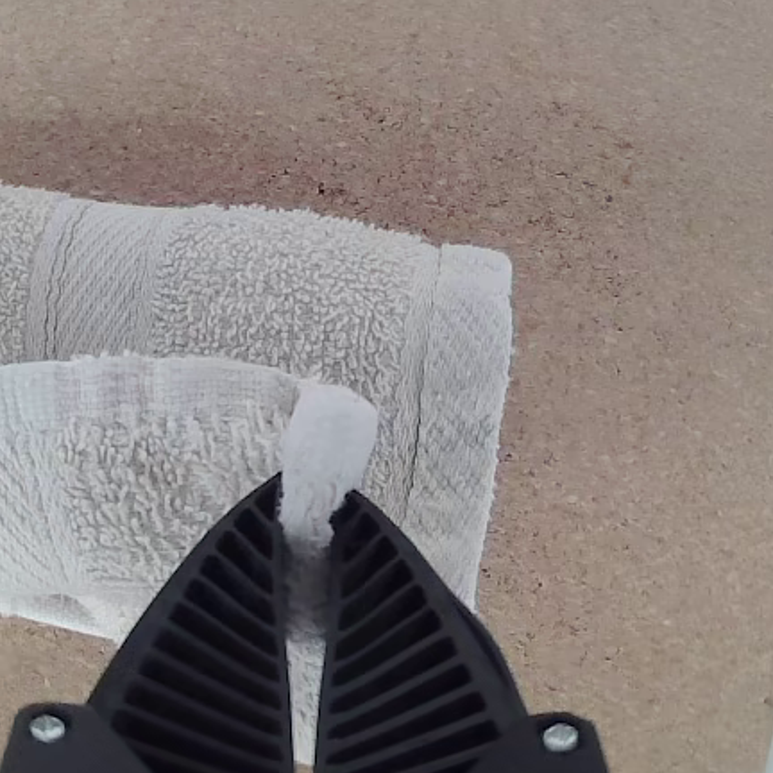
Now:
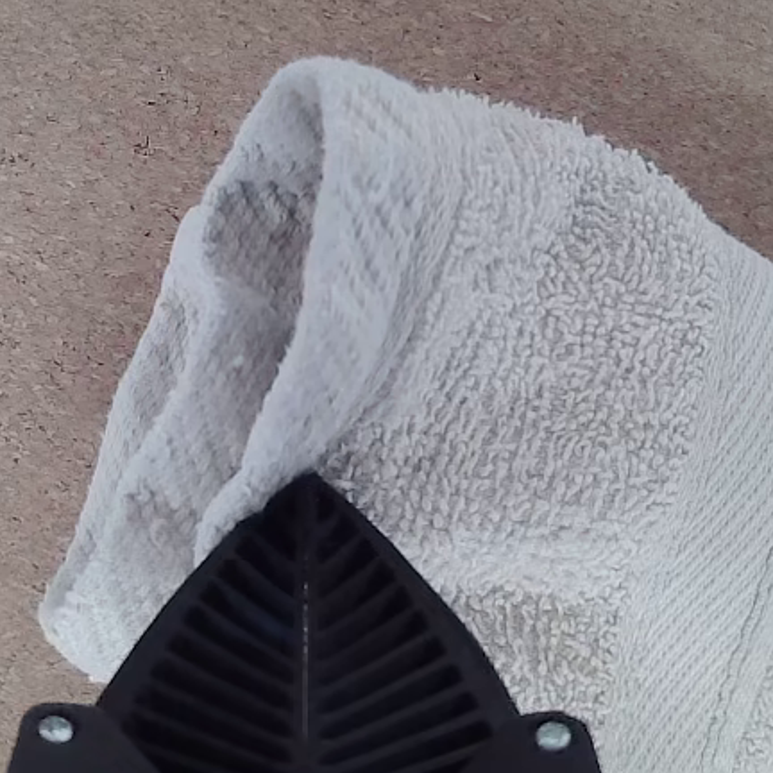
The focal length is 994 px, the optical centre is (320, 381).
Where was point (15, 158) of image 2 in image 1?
out of view
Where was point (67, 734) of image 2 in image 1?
on the gripper
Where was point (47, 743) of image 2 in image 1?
on the gripper
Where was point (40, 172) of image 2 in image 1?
out of view
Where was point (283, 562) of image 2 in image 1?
moved
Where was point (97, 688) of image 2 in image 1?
out of view
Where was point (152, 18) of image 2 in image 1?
out of view
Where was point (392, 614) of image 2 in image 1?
on the gripper
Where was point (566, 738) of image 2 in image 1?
on the gripper
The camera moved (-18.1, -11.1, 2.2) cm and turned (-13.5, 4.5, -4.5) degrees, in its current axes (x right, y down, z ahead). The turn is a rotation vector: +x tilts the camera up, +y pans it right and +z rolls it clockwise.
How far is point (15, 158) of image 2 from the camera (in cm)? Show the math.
Match in image 1: out of view, so can't triangulate
Depth ≈ 15.5 cm
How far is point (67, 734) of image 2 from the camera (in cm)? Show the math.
Match in image 1: it moves with the camera, so can't triangulate
Depth ≈ 9.0 cm
